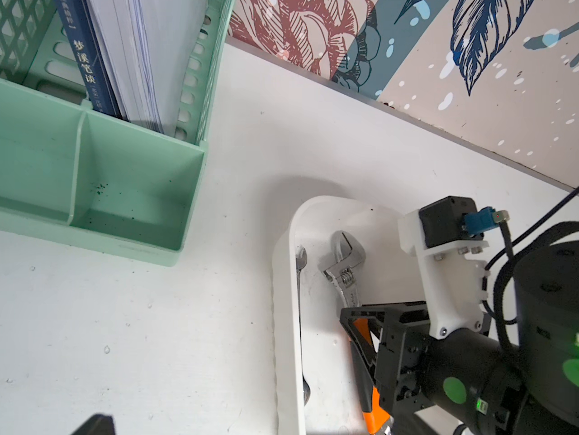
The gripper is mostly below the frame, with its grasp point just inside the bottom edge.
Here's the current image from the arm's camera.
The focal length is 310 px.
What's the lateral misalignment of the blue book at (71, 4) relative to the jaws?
Best guess: 0.090 meters to the left.

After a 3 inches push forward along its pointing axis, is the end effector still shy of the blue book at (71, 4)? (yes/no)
Yes

